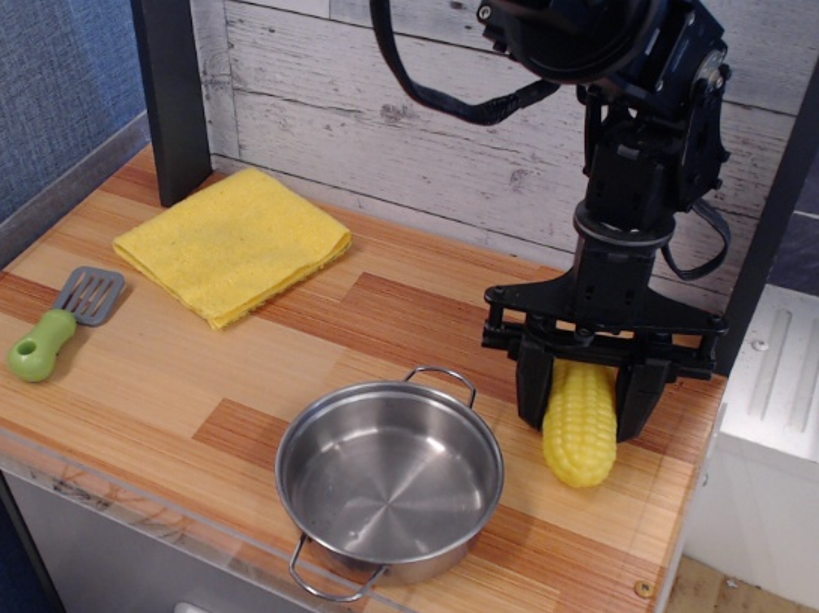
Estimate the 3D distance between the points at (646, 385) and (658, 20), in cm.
18.6
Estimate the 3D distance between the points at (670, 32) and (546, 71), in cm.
5.4
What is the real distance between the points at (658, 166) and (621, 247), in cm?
3.5
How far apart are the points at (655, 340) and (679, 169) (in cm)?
8.8
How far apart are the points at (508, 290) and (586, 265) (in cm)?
4.3
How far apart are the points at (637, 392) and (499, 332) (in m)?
0.067
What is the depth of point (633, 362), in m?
0.410
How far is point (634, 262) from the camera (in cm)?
37.2
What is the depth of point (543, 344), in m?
0.405
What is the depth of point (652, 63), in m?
0.302
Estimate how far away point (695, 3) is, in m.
0.292
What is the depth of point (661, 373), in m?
0.398
